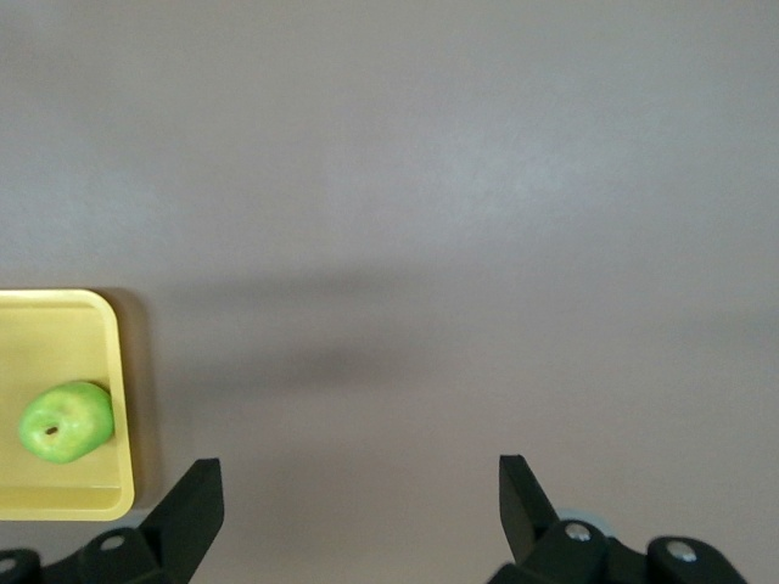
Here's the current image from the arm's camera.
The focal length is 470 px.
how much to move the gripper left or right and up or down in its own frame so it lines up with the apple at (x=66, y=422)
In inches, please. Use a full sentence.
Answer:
In the gripper's frame, pointing the fingers straight at the apple at (x=66, y=422) calls for a shift of 12.3 inches to the left and 4.1 inches down.
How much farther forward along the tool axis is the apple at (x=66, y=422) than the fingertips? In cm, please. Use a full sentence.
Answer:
Depth-wise, along the approach, the apple at (x=66, y=422) lies in front of the fingers by 29.6 centimeters.
